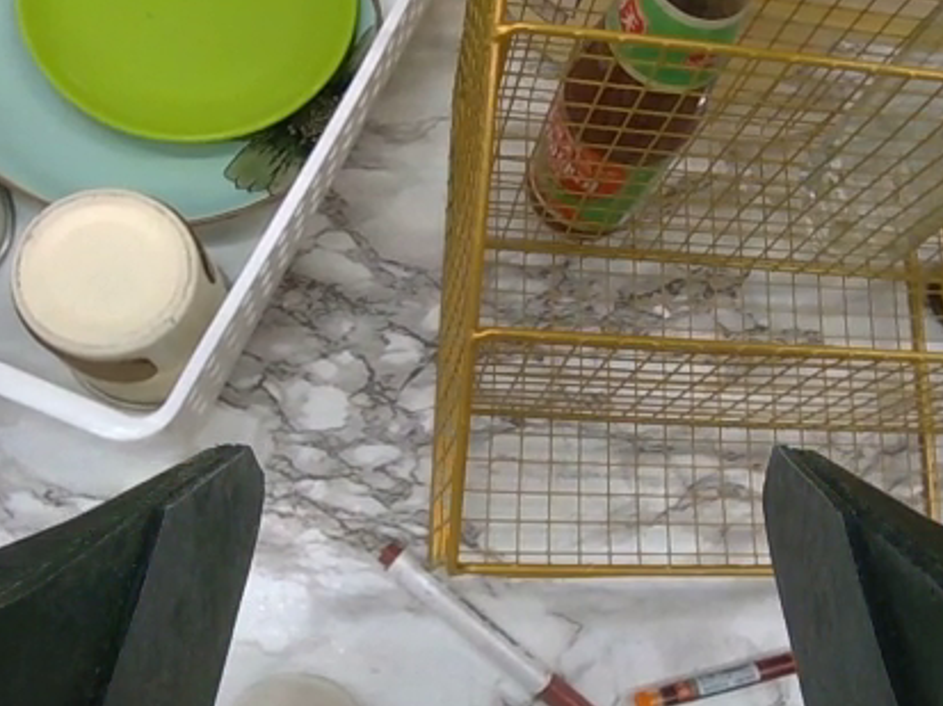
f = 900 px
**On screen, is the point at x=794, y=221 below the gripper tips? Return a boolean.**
false

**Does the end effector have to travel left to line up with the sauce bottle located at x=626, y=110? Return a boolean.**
false

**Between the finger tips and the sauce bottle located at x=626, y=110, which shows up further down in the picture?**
the finger tips

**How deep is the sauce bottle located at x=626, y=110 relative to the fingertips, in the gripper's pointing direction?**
about 174 mm

